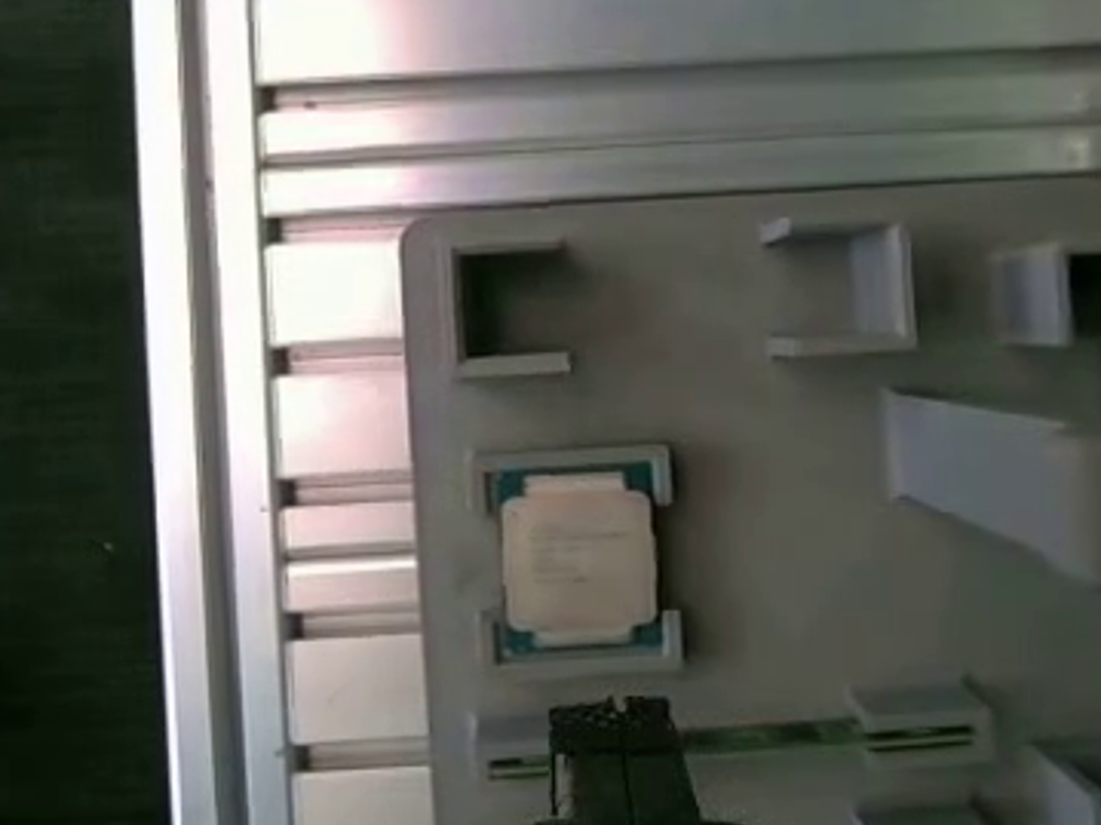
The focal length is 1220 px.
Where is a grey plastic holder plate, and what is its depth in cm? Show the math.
Pixel: (817, 590)
Opposite edges: (755, 198), (792, 718)
Size in the image = √((792 - 755)² + (718 - 198)²) = 521 px
Physical size ≈ 15.5 cm
Depth = focal length · physical size / size in the image = 1220 · 15.5 / 521 = 36.3 cm
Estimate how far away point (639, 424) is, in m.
0.364
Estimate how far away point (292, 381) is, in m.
0.369
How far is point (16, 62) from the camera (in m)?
1.223
